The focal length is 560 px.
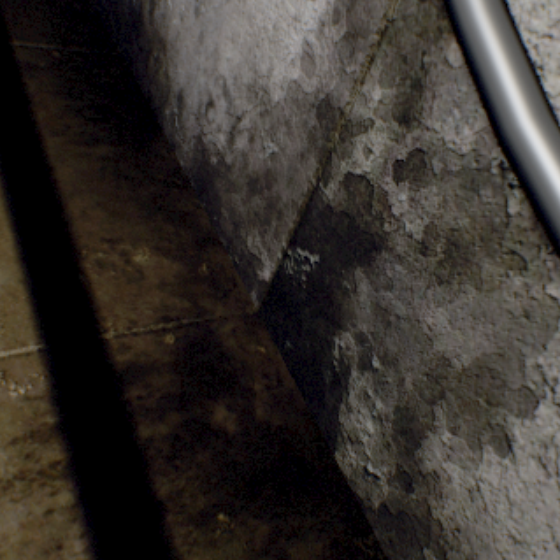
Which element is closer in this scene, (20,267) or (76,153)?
(20,267)

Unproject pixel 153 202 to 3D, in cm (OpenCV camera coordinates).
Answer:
(-35, -22, 158)

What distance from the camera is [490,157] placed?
0.77 metres

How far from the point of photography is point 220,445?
115cm

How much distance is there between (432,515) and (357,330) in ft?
1.13

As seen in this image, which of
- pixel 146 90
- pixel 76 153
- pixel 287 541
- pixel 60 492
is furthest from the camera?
pixel 146 90

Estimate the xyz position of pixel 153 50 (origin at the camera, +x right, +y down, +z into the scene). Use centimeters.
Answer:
(-41, -76, 182)

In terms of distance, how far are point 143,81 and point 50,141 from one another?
47cm

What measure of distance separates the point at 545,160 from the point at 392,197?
371 millimetres

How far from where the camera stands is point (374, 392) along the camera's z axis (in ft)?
3.50

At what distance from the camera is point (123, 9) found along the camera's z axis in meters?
2.01

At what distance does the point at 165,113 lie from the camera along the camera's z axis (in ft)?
5.89

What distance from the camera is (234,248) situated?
150cm

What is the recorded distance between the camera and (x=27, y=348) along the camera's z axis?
3.81 feet

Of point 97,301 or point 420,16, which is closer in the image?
point 420,16

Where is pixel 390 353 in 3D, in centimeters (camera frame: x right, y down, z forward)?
(20, 13, 101)

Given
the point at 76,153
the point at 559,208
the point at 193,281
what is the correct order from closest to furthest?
the point at 559,208 → the point at 193,281 → the point at 76,153

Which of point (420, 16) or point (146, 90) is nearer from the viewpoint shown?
point (420, 16)

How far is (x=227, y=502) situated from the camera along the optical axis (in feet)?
3.53

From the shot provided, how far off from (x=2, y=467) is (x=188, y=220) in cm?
79

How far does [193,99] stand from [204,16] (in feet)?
0.74

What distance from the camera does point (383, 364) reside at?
1.03m

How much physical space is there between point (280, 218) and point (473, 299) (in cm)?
56
